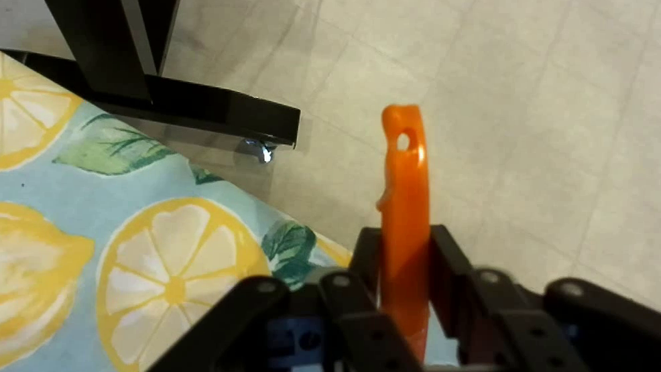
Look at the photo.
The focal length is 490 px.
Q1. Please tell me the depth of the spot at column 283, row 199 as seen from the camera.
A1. 102.4 centimetres

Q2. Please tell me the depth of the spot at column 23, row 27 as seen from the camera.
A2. 101.1 centimetres

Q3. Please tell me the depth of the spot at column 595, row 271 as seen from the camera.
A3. 110.7 centimetres

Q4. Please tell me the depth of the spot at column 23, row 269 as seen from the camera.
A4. 19.5 centimetres

